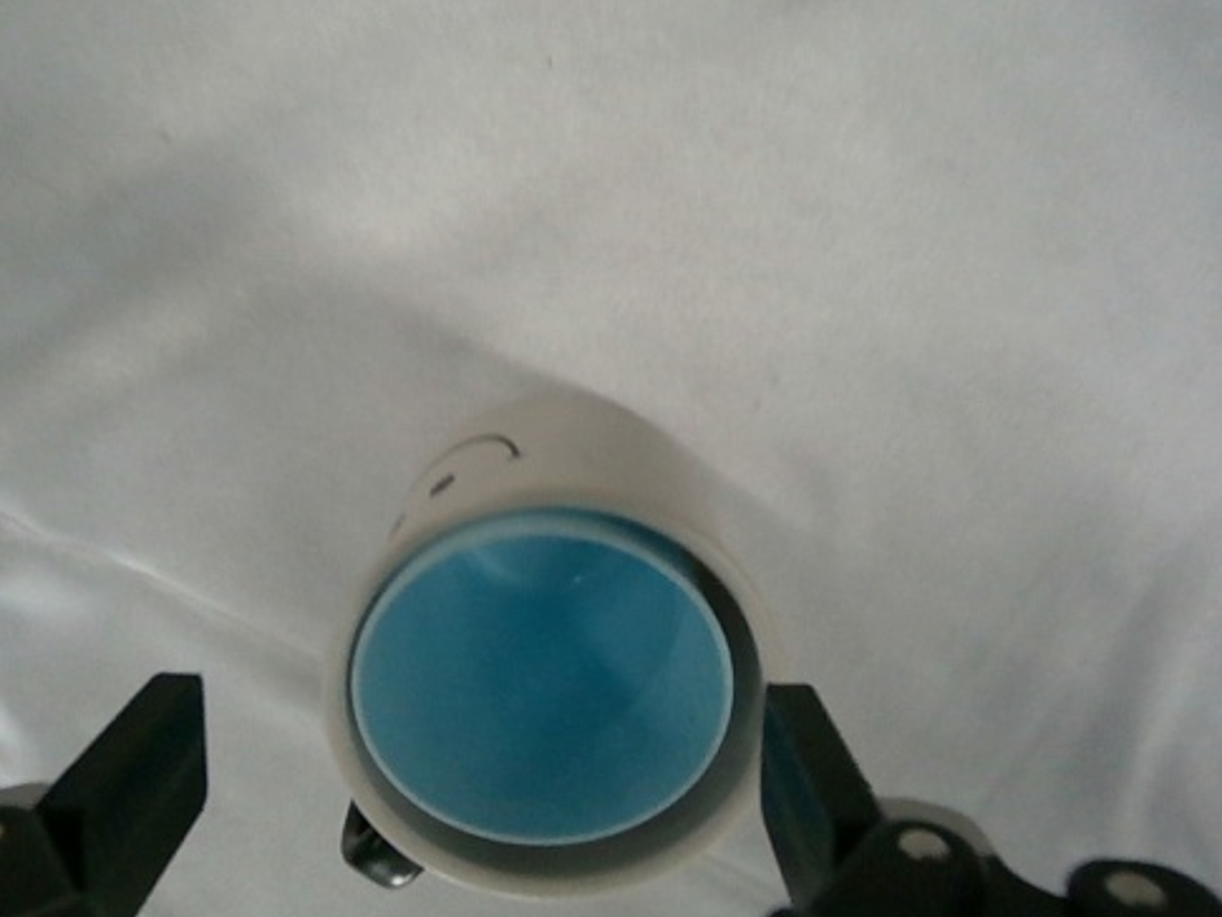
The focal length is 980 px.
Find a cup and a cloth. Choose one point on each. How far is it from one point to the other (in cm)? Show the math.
Cup: pixel (530, 638), depth ≈ 25.9 cm
Cloth: pixel (228, 117), depth ≈ 25.3 cm
Offset in the image plane ≈ 15.8 cm
Depth offset = 25.9 - 25.3 = 0.6 cm
Total distance = √(offset in the image plane² + depth offset²) = √(15.8² + 0.6²) = 15.8 cm
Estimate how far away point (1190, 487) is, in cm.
27.4
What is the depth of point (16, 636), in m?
0.288
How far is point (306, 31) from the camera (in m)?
0.247
